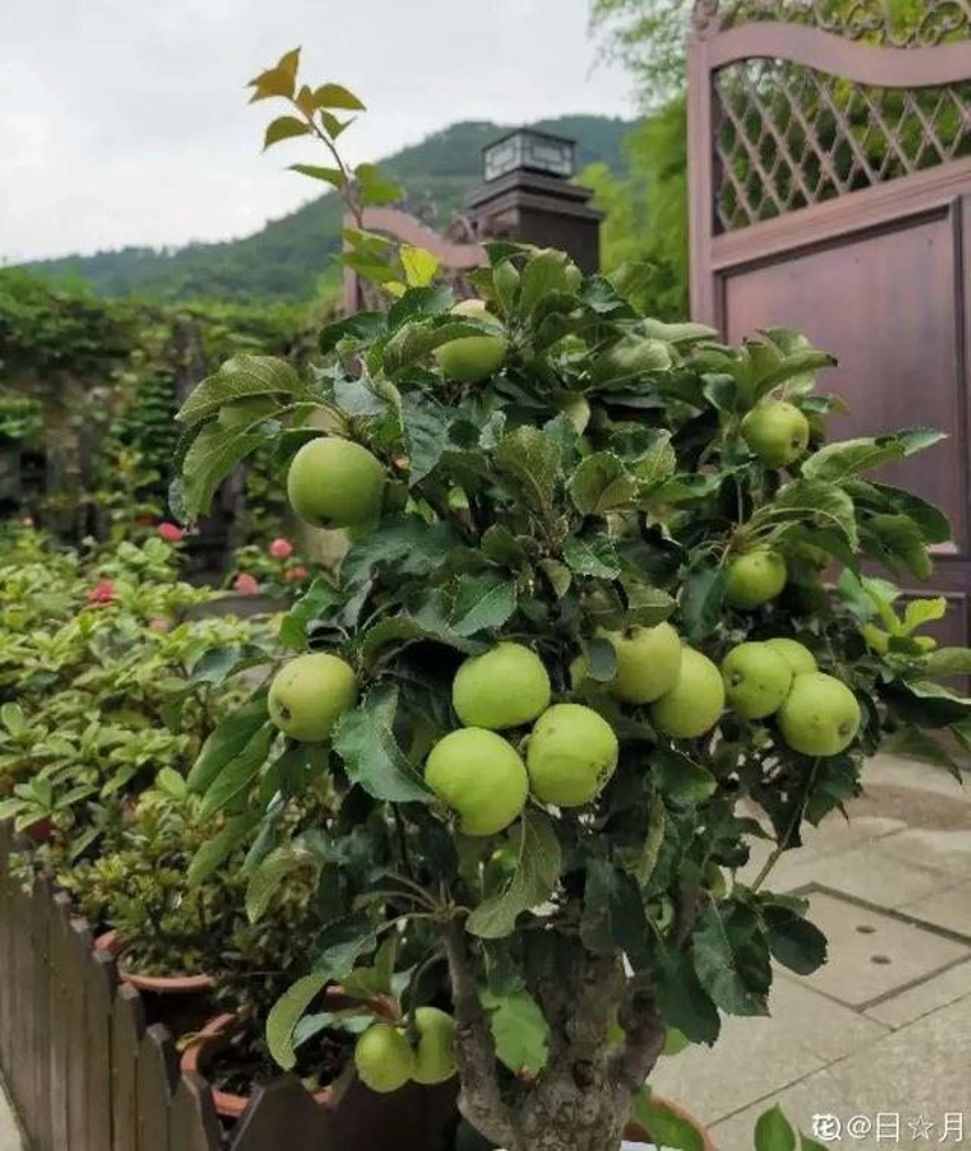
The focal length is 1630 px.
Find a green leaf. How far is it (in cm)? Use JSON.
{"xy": [522, 878], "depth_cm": 101.4}
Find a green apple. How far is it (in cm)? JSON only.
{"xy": [571, 755], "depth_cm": 97.7}
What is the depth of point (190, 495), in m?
1.07
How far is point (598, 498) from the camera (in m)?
1.00
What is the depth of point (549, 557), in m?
1.02
